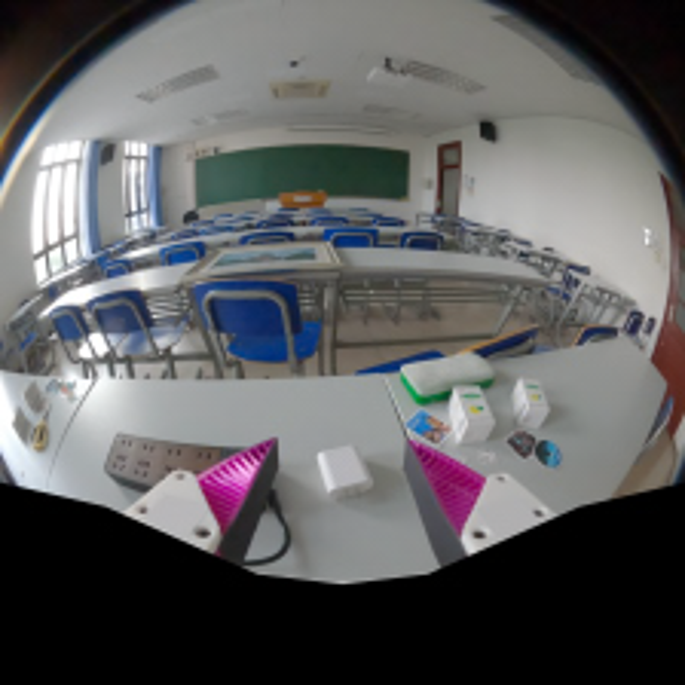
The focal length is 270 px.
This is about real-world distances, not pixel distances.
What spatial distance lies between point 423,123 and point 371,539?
6.945m

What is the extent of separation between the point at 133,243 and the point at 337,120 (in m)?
5.212

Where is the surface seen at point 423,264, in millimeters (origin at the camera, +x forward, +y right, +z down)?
(1077, 344, -329)

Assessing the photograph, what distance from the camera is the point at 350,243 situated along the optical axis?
1764 millimetres

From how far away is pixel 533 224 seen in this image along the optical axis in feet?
10.024

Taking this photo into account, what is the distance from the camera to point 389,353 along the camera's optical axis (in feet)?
6.285

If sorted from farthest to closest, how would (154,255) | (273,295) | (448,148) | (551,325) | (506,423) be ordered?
(448,148), (551,325), (154,255), (273,295), (506,423)

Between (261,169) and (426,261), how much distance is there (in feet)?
20.456

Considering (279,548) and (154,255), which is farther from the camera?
(154,255)

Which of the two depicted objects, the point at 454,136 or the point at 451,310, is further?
the point at 454,136

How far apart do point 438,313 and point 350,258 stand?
1.664 meters

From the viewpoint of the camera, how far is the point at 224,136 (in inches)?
185.37

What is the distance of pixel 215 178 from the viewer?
5253 mm

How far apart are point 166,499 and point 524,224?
479.1 cm

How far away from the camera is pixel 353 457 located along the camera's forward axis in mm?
282

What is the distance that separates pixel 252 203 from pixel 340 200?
7.399ft

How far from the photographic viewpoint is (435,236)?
1826mm

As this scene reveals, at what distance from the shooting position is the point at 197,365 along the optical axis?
163.9 cm

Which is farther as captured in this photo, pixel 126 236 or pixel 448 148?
pixel 448 148

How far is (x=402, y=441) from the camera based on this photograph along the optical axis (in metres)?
0.330

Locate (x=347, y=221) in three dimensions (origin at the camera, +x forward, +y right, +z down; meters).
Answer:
(2.451, 0.040, -1.177)

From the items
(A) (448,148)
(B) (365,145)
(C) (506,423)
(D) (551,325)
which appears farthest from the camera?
(B) (365,145)

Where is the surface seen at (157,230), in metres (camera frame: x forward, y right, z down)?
(3.828, -3.527, -2.105)
